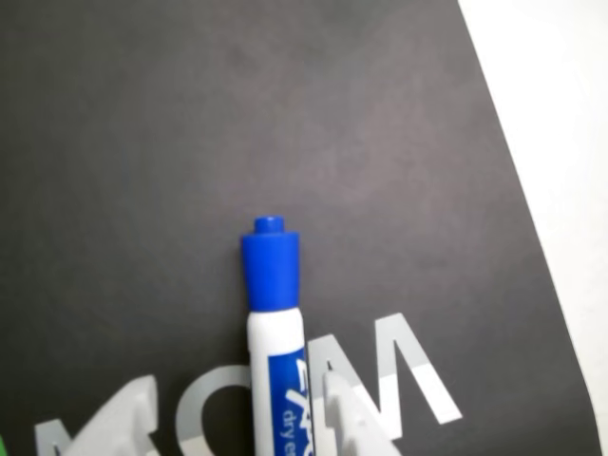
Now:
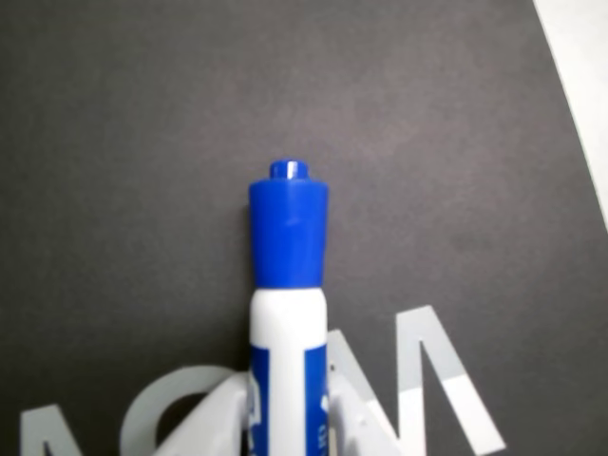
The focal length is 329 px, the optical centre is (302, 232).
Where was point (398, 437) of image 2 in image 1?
[379, 411]
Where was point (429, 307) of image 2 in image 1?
[400, 314]
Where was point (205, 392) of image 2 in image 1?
[234, 385]
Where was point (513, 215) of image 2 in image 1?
[464, 241]
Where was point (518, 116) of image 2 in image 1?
[467, 163]
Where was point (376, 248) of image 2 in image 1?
[358, 271]
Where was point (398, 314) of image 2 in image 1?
[376, 320]
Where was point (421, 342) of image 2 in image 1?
[394, 341]
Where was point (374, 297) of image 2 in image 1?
[358, 308]
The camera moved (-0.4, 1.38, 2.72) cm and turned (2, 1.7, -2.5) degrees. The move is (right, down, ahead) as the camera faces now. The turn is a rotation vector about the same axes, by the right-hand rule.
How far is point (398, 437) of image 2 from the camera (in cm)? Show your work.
Match in image 1: (379, 411)
Lens distortion: small
Corrected for the turn = (379, 411) rotated by (-2, -1.7, 2.5) degrees = (362, 428)
Shift in x = 362 - 398 = -36 px
Pixels from centre = 362 - 302 = 60 px
Depth = (focal length · move right - pixels from centre · move ahead) / shift = (329 · (-0.4) - 60 · 2.72) / (-36) = (-131.6 - 163.2) / (-36) = -294.8 / (-36) = 8.2 cm
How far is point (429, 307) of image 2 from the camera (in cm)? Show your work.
Match in image 1: (400, 314)
Lens distortion: small
Corrected for the turn = (400, 314) rotated by (-2, -1.7, 2.5) degrees = (386, 330)
Shift in x = 386 - 429 = -43 px
Pixels from centre = 386 - 302 = 84 px
Depth = (focal length · move right - pixels from centre · move ahead) / shift = (329 · (-0.4) - 84 · 2.72) / (-43) = (-131.6 - 228.48) / (-43) = -360.08 / (-43) = 8.4 cm
